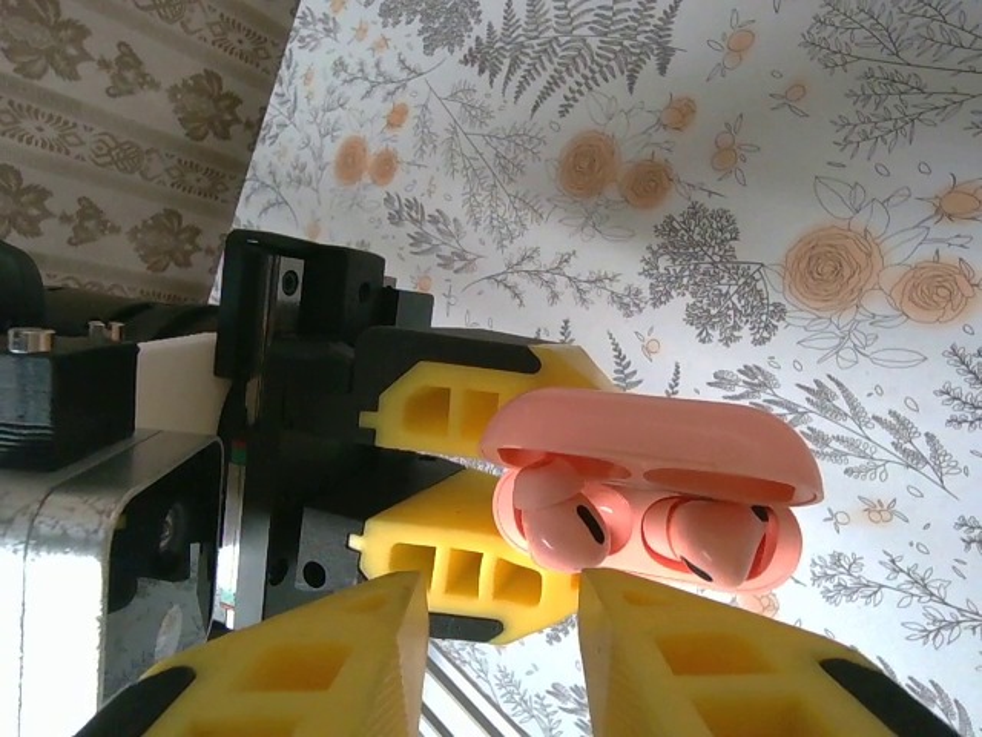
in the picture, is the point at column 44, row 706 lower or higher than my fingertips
lower
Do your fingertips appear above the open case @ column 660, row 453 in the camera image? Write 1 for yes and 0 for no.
0
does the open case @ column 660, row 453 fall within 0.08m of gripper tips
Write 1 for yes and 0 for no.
1
